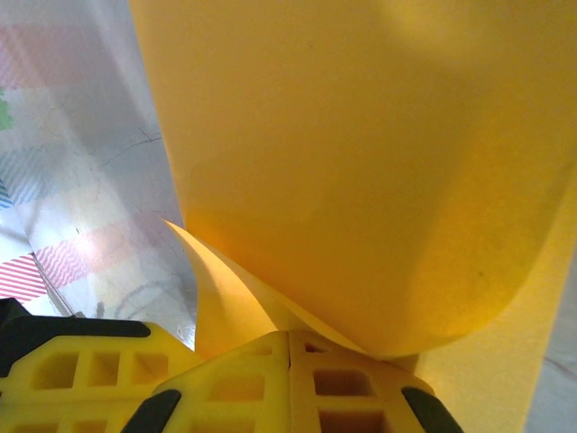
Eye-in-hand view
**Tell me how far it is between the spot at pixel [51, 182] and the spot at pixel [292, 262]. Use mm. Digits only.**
242

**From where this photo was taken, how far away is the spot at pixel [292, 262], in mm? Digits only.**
82

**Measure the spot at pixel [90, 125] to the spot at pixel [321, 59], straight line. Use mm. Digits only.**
129

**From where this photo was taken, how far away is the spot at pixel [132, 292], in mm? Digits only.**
199

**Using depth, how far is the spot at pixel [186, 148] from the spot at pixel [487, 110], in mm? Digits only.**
75

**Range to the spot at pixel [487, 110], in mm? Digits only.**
43

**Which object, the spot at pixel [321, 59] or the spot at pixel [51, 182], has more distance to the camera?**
spot at pixel [51, 182]

